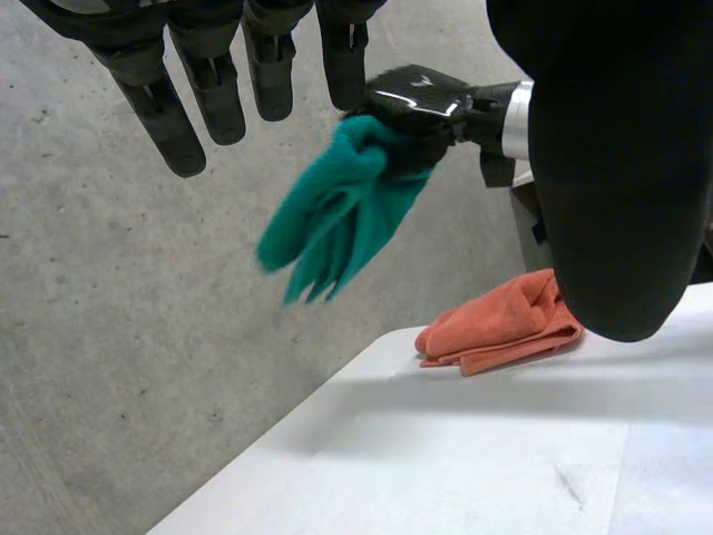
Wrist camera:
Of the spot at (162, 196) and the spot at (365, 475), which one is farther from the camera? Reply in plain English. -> Seen from the camera, of the spot at (365, 475) and the spot at (162, 196) the further one is the spot at (162, 196).
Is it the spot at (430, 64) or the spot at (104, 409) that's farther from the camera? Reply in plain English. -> Looking at the spot at (430, 64) and the spot at (104, 409), the one further back is the spot at (430, 64).
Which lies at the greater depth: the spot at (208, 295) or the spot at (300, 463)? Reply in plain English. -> Of the pair the spot at (208, 295) and the spot at (300, 463), the one farther out is the spot at (208, 295).
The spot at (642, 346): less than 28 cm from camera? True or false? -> False
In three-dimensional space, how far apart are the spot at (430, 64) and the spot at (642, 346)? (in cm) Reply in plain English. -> The actual distance between the spot at (430, 64) and the spot at (642, 346) is close to 115 cm.
